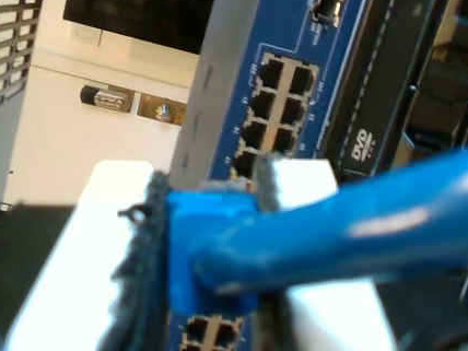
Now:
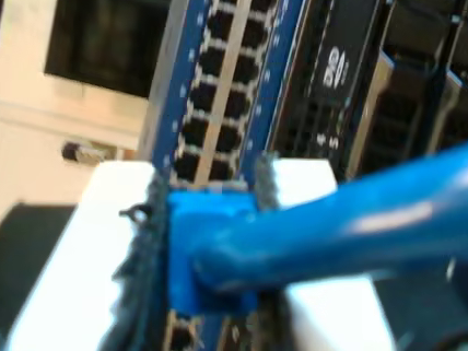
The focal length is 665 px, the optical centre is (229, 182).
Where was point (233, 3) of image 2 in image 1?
[274, 87]
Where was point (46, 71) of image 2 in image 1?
[66, 15]
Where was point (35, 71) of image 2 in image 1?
[56, 16]
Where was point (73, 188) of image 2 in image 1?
[92, 132]
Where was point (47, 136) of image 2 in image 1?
[66, 79]
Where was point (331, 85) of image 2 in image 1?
[359, 159]
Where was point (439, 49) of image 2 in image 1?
[455, 129]
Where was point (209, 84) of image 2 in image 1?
[251, 155]
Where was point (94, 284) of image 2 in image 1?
on the gripper
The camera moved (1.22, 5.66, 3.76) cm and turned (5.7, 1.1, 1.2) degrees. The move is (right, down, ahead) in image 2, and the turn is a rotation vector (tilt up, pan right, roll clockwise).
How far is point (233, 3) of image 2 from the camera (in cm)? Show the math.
Match in image 1: (274, 87)
Lens distortion: small
Corrected for the turn = (274, 87) rotated by (-5.7, -1.1, -1.2) degrees = (260, 153)
Shift in y = 153 - 3 = 150 px
Pixels from centre = 153 - 182 = -29 px
Depth = (focal length * move down - pixels from centre * move ahead) / shift = (665 * 5.66 - (-29) * 3.76) / 150 = (3763.9 - (-109.04)) / 150 = 3872.94 / 150 = 25.8 cm
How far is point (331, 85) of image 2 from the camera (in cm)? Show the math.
Match in image 1: (359, 159)
Lens distortion: small
Corrected for the turn = (359, 159) rotated by (-5.7, -1.1, -1.2) degrees = (346, 223)
Shift in y = 223 - 85 = 138 px
Pixels from centre = 223 - 182 = 41 px
Depth = (focal length * move down - pixels from centre * move ahead) / shift = (665 * 5.66 - 41 * 3.76) / 138 = (3763.9 - 154.16) / 138 = 3609.74 / 138 = 26.2 cm
